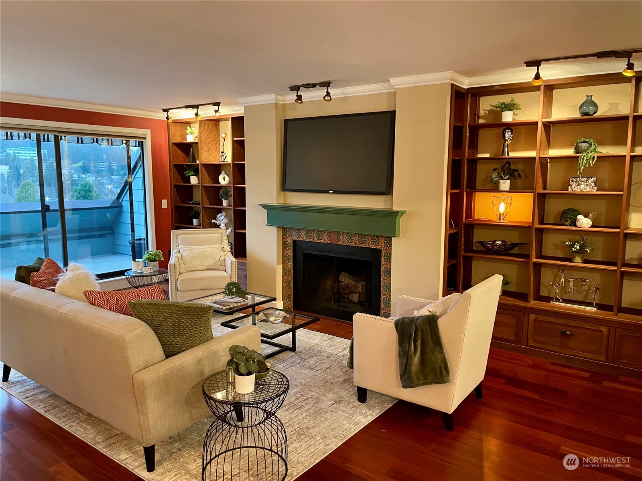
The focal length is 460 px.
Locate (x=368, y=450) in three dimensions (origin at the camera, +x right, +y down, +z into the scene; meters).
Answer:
(0.29, 1.27, 2.82)

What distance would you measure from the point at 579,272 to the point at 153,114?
5.89m

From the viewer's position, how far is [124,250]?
6.98 metres

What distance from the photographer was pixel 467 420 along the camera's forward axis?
3176 mm

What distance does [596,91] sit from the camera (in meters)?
4.13

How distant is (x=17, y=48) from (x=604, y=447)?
4832 millimetres

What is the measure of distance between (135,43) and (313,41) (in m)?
1.25

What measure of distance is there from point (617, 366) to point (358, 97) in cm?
352

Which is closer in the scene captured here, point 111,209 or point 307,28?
point 307,28

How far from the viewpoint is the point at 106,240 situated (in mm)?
6738

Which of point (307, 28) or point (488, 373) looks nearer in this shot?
point (307, 28)

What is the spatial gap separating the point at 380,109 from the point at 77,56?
2.82 m

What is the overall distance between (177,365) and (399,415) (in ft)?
5.18

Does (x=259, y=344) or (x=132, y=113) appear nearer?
(x=259, y=344)

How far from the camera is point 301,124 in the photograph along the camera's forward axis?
5.43 meters

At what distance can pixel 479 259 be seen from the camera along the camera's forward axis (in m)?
4.94

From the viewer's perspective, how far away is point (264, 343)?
4.55 metres

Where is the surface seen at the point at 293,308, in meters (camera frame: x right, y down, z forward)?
(-0.34, 0.83, 5.73)

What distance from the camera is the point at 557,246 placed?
453cm

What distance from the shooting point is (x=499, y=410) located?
332cm

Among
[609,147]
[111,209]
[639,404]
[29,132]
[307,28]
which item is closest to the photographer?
[307,28]

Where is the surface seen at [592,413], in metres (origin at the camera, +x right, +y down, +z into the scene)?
(1.93, 1.23, 3.31)

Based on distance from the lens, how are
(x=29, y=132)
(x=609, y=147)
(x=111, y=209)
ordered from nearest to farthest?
(x=609, y=147) < (x=29, y=132) < (x=111, y=209)
